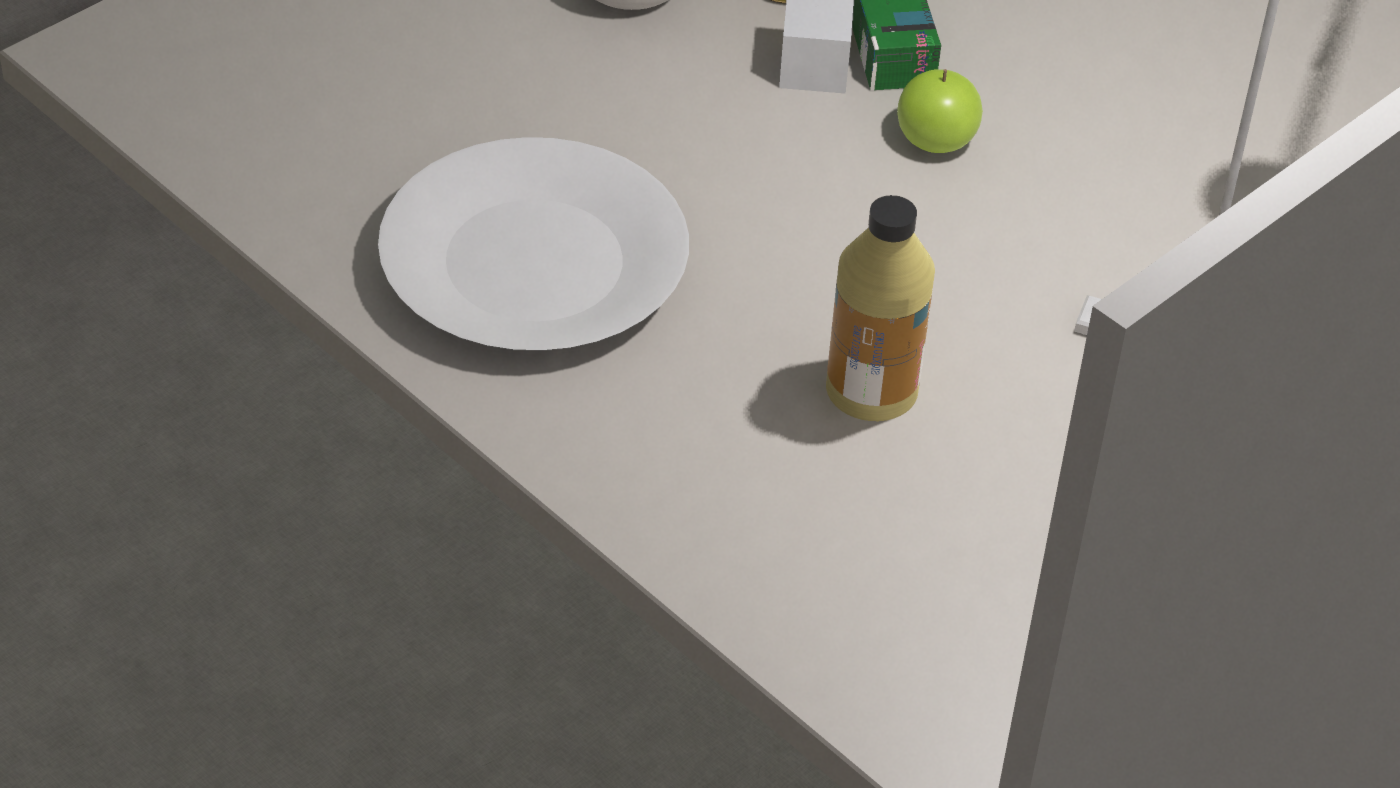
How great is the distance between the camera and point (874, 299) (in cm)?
182.4

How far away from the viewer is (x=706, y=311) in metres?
1.970

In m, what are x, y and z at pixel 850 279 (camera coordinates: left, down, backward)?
(-0.096, -0.073, -1.830)

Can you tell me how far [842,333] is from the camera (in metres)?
1.863

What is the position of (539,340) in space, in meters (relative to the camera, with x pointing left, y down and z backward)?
(0.108, -0.036, -1.919)

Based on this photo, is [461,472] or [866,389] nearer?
[866,389]

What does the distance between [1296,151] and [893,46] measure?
0.308 meters

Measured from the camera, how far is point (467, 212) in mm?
2021

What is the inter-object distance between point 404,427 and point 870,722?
4.595 ft

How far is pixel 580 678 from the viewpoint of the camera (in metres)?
2.831

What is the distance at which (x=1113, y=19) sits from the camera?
2.211 m

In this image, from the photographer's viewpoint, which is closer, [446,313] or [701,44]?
[446,313]

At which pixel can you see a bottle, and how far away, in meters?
(880,315), 1.833 meters

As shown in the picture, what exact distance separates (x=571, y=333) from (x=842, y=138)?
0.973ft

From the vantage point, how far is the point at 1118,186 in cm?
207.6

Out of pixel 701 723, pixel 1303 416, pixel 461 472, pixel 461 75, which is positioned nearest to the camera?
pixel 1303 416

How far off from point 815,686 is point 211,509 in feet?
4.426

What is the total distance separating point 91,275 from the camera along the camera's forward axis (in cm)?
319.7
